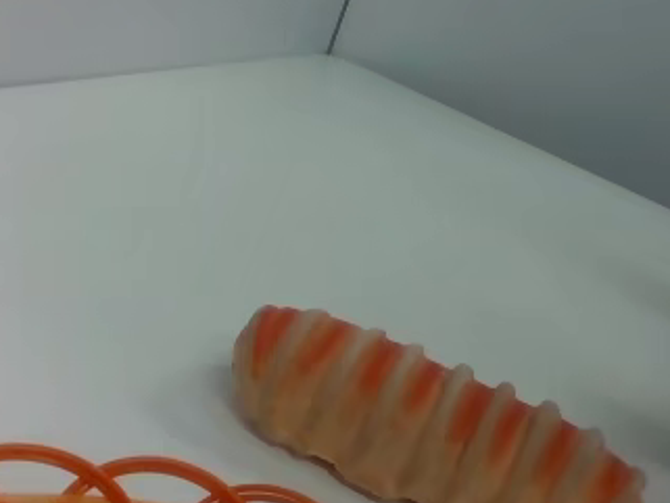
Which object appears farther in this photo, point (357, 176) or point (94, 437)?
point (357, 176)

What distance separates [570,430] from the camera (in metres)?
0.39

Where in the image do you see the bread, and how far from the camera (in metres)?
(437, 435), 0.378 metres

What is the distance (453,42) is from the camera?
920mm

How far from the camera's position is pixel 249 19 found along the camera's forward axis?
0.80m

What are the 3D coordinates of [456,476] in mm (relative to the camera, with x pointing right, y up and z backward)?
(36, -67, -375)

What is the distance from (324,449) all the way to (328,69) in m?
0.52

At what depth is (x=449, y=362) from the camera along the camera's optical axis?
503 millimetres

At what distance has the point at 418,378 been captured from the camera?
393 mm

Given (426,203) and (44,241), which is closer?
(44,241)

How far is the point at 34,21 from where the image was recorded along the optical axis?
2.007 feet

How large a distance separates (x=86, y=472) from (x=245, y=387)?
0.352 feet

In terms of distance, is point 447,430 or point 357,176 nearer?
point 447,430

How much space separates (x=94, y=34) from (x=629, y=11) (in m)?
0.41

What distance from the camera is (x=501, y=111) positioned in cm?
93.2

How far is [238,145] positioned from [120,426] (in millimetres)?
299

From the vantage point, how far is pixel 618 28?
90.1cm

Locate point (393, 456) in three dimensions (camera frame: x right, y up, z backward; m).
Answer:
(0.017, -0.061, -0.379)
